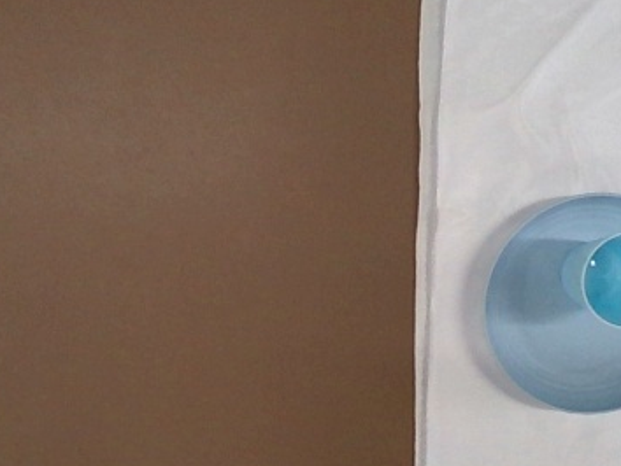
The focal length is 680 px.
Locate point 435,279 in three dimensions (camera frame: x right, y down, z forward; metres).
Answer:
(0.115, 0.043, 0.619)

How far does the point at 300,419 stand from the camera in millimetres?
627

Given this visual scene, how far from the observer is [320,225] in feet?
2.045

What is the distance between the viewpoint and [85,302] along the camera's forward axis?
63.4 centimetres

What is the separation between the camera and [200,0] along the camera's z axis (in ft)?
2.045

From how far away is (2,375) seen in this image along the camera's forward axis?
63.8 cm

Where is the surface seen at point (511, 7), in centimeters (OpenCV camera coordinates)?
(17.5, -19.4, 61.2)

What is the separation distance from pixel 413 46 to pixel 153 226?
0.282 m

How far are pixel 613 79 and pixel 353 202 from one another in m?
0.251

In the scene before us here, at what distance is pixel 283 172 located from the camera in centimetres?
62.4

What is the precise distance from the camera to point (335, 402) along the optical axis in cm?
62.5

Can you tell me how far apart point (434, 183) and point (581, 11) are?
0.633 feet

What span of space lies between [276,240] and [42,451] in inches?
11.99

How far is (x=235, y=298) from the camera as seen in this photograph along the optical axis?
62.8 cm

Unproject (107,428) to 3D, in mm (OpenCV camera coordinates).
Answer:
(-194, 187, 634)

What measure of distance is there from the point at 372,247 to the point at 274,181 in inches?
4.23

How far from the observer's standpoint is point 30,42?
0.630 m

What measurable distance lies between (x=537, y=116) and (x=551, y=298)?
16.3 cm
